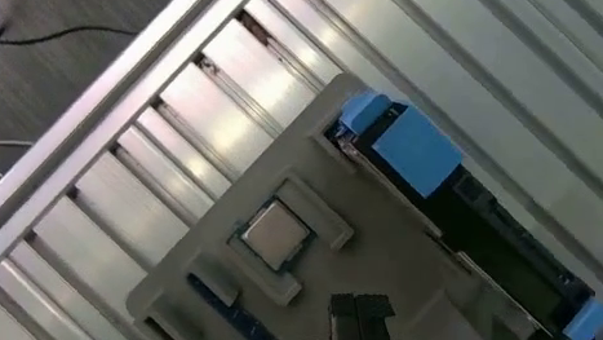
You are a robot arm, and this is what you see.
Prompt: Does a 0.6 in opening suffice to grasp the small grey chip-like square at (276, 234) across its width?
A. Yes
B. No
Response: B. No

